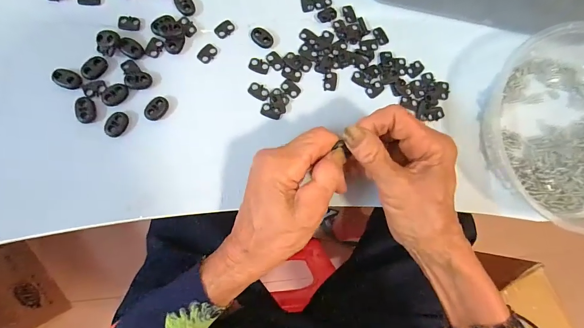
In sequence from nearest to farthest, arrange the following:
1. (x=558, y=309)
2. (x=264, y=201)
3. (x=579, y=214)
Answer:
(x=264, y=201) < (x=579, y=214) < (x=558, y=309)

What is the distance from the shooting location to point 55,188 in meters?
0.687

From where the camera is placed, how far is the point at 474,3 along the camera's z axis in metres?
0.314

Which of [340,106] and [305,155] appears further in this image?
[340,106]

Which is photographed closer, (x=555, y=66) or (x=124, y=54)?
(x=124, y=54)

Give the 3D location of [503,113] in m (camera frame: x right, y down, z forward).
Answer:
(0.208, -0.050, 0.319)

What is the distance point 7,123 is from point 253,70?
1.707 ft

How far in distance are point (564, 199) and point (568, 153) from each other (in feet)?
0.150

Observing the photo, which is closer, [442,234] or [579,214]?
[442,234]

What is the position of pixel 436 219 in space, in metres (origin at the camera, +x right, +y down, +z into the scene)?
(0.102, 0.039, 0.229)

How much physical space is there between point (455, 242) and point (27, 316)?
38.19 inches

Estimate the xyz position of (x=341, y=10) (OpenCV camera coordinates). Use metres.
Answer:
(0.048, -0.149, 0.316)

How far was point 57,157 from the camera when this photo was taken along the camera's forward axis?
2.097 feet

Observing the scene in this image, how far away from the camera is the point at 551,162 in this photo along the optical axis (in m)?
0.312

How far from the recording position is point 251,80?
0.970ft

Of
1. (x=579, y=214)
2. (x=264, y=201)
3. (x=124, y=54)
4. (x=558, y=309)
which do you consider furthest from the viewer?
(x=558, y=309)

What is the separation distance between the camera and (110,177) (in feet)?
2.502

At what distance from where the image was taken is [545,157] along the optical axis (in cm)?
31.4

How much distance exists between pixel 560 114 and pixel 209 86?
0.345 meters

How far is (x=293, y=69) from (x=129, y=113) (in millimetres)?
148

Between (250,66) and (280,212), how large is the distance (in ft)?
0.480

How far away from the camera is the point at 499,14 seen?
316 mm

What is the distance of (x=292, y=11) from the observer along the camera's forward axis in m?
0.311
